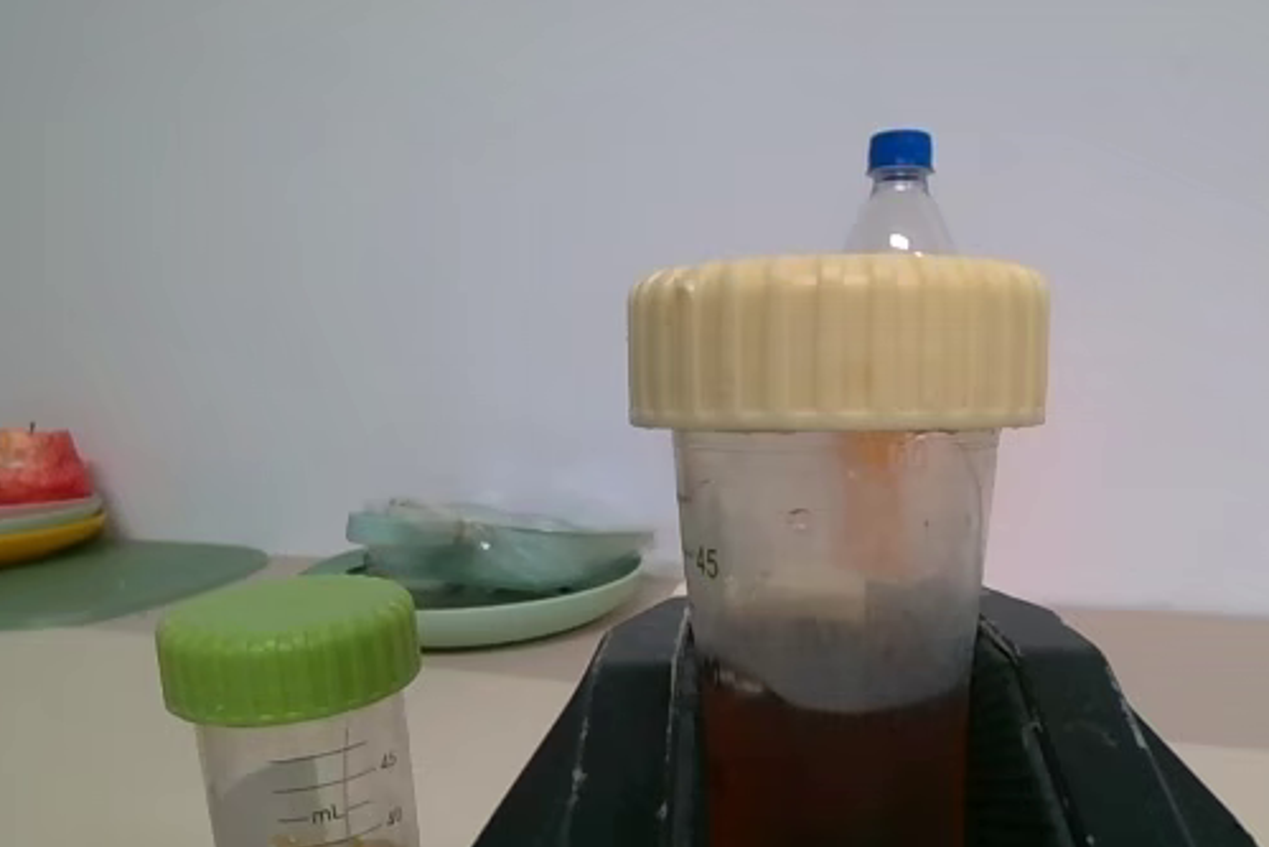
length of the cream cap: 3 centimeters.
depth to the cream cap: 7 centimeters.
